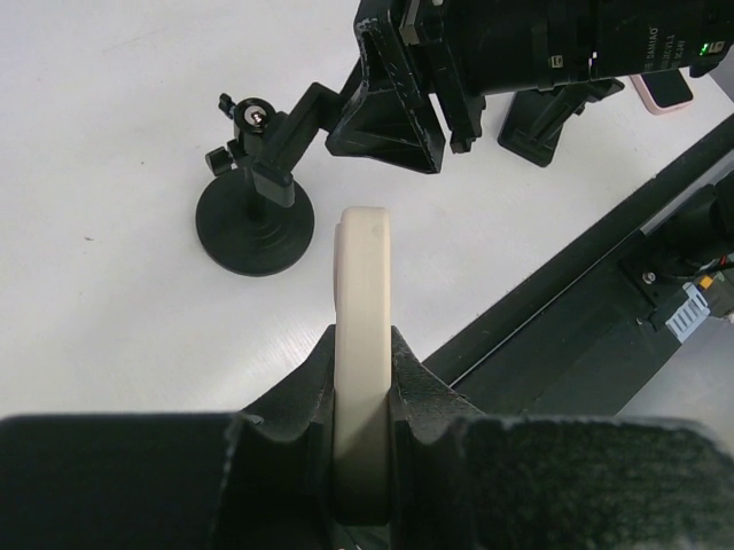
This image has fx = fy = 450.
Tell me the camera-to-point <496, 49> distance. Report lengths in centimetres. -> ~19.9 cm
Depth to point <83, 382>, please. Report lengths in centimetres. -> ~37.2 cm
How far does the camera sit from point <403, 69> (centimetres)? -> ~20.0 cm
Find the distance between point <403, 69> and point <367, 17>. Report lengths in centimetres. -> ~2.7 cm
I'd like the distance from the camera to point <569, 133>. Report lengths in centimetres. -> ~55.9 cm
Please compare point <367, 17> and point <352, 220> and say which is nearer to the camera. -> point <352, 220>
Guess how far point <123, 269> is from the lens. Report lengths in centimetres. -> ~40.2 cm
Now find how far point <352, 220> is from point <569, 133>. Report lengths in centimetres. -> ~54.6 cm
